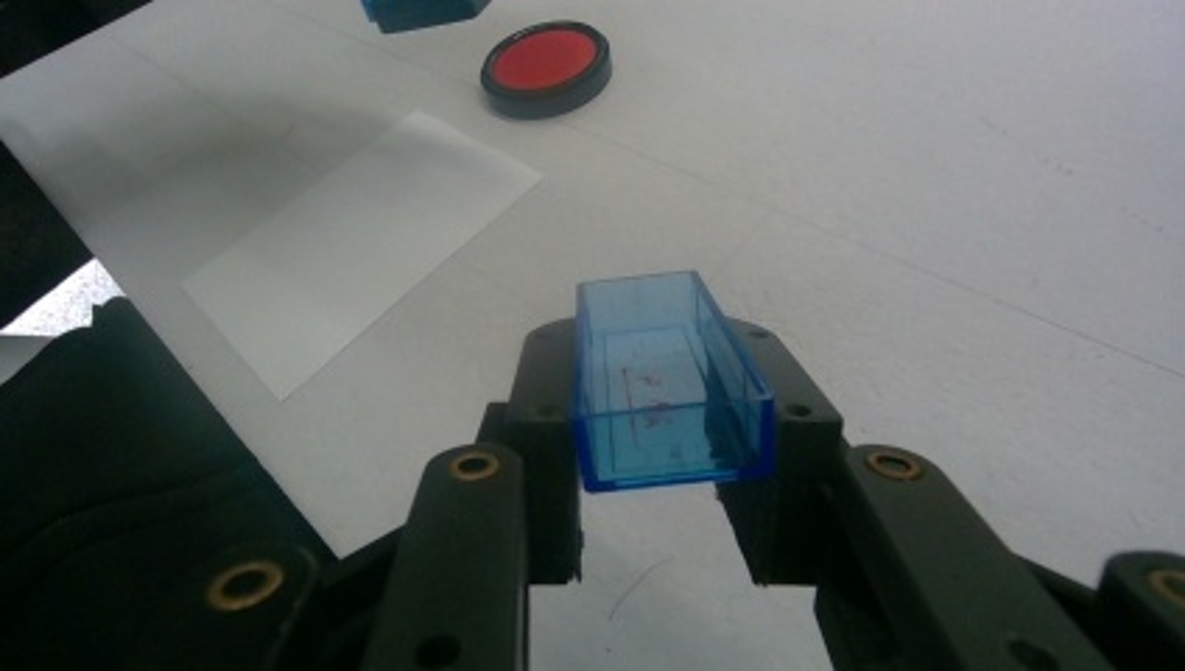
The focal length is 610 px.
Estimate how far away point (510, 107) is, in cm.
30.8
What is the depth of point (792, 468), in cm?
7.5
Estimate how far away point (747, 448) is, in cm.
7.7
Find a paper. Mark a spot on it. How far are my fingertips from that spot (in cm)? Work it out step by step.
Where the fingertips would meet: at (639, 370), depth ≈ 11.2 cm
Paper: at (311, 278), depth ≈ 27.2 cm
Forward = object depth - fingertip depth = 27.2 - 11.2 = 16.0 cm
Right of the fingertips ≈ -13.4 cm
Down from the fingertips ≈ -3.2 cm
Straight-line distance = √(forward² + right² + down²) = √(16.0² + (-13.4)² + (-3.2)²) = 21.1 cm
